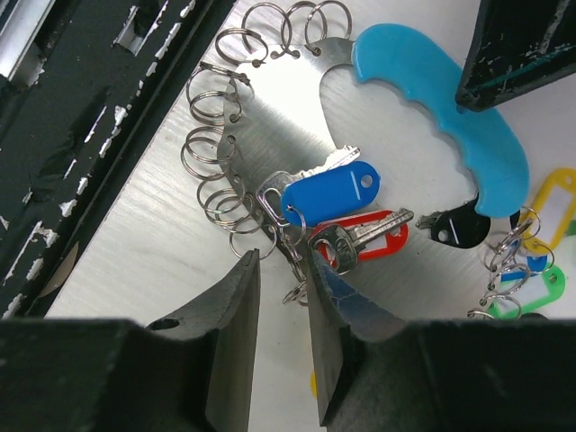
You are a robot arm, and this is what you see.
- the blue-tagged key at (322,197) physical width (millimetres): 22
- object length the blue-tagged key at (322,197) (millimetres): 49
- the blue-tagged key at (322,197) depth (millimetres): 161
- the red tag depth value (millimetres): 171
